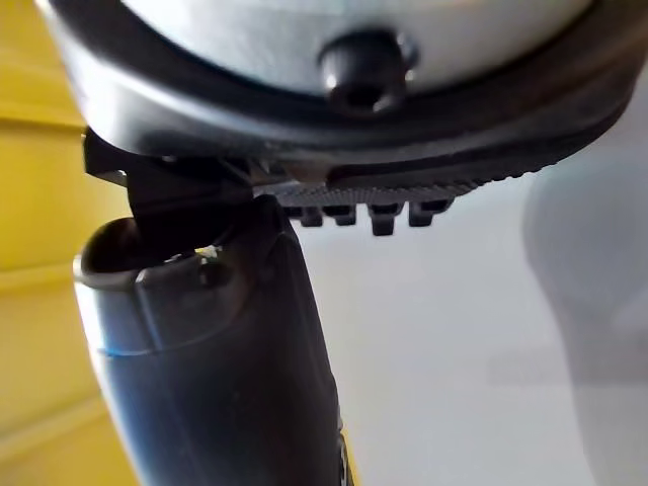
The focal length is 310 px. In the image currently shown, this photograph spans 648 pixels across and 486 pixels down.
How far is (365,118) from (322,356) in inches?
2.07

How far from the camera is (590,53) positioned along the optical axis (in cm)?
5.4

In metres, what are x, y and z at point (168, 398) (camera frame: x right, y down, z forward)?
(-0.018, 0.017, 0.034)

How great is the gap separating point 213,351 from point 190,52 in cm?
4.8

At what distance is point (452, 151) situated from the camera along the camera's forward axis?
67mm

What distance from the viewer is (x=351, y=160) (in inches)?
2.65

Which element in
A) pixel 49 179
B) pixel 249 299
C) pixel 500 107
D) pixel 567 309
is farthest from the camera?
pixel 567 309

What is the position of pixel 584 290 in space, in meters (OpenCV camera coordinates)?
(0.136, 0.023, 0.163)

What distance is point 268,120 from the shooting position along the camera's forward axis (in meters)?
0.059

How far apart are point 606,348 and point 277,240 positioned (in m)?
0.187

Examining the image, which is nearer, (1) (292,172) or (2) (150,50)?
(2) (150,50)

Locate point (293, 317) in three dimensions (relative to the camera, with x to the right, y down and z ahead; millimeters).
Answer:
(-7, 13, 54)

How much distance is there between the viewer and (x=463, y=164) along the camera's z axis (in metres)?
0.071

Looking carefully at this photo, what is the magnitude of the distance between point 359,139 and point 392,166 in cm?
1.7

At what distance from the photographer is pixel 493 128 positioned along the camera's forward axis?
0.205ft

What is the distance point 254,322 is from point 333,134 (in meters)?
0.042

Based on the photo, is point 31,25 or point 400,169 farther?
point 31,25

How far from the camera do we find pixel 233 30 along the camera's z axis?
0.051m

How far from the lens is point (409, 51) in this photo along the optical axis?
0.054 metres

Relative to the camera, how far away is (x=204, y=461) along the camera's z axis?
0.065 m

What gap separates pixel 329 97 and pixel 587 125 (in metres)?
0.052

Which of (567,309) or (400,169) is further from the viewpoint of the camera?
(567,309)

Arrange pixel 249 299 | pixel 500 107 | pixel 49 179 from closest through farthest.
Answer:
1. pixel 249 299
2. pixel 500 107
3. pixel 49 179
